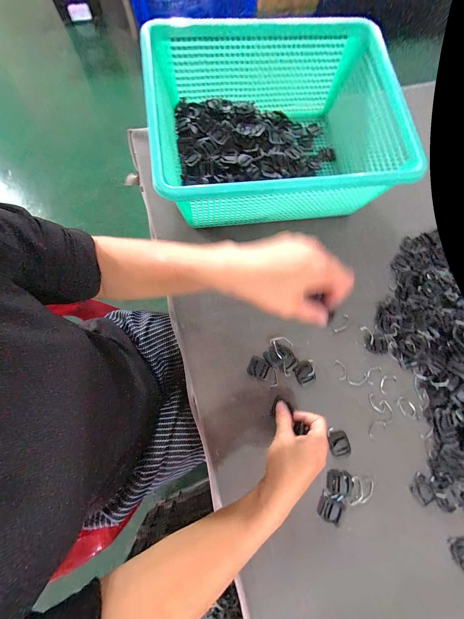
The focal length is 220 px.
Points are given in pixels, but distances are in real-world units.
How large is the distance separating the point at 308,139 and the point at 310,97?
0.263 ft

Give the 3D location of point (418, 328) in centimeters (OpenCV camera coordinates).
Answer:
(32.3, 3.3, 37.9)

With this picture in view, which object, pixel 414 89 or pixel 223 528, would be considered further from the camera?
pixel 414 89

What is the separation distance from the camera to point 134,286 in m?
0.27

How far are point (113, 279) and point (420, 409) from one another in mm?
508

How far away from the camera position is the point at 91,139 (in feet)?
1.15

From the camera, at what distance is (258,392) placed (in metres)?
0.35

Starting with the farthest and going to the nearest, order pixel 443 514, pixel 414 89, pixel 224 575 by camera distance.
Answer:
pixel 414 89 → pixel 443 514 → pixel 224 575

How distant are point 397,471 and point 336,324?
0.24 meters

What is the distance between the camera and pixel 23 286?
245 mm

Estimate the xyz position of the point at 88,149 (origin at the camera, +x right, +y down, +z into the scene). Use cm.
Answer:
(-24.2, -27.0, 37.0)

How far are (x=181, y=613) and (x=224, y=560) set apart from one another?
0.160ft

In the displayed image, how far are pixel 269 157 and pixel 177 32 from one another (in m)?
0.22

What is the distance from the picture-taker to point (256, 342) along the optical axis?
367 millimetres

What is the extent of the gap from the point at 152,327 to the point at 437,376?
52.0 centimetres

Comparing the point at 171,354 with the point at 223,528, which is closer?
the point at 223,528

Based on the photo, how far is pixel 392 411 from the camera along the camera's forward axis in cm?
35.8

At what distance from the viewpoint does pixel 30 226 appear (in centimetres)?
20.9

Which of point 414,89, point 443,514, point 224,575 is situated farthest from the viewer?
point 414,89

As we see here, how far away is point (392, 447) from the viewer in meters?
0.35

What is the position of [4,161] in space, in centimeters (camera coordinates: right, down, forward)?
(-40.1, -26.0, 38.6)

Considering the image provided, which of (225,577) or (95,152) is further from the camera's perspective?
(95,152)

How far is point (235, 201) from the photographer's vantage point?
1.066 ft
